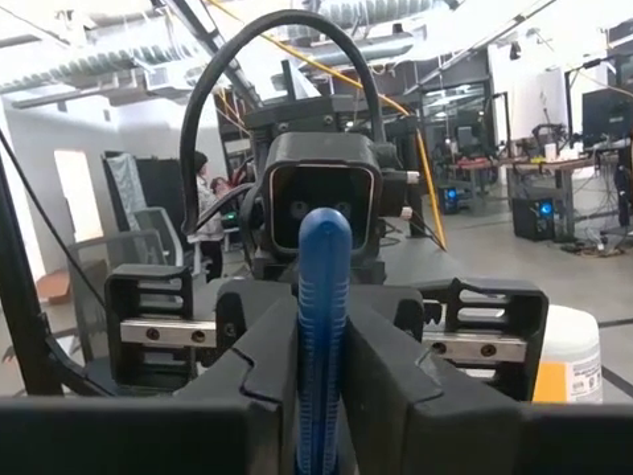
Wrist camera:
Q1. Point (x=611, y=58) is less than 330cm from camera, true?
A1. No.

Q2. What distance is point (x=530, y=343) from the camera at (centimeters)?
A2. 18.2cm.

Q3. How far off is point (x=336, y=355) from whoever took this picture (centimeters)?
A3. 9.1cm.

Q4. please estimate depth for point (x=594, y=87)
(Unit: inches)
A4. 185.8in.

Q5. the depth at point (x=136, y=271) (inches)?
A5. 7.1in.

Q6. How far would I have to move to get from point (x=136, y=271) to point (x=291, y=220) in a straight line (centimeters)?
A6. 7.1cm.

